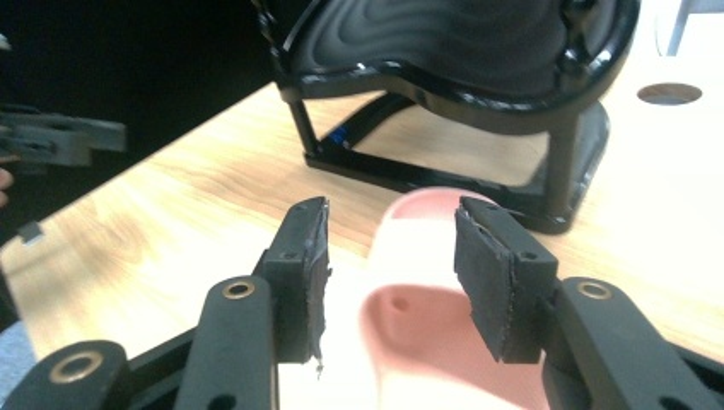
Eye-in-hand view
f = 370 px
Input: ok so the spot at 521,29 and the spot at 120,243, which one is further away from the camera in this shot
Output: The spot at 120,243
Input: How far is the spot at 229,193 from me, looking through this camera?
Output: 40.7cm
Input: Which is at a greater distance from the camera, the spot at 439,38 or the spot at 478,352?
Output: The spot at 439,38
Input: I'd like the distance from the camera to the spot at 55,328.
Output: 31.0cm
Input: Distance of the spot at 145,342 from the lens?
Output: 27.5cm
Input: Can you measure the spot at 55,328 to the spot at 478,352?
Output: 34.0cm
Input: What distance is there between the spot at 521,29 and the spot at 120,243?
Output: 41.2cm
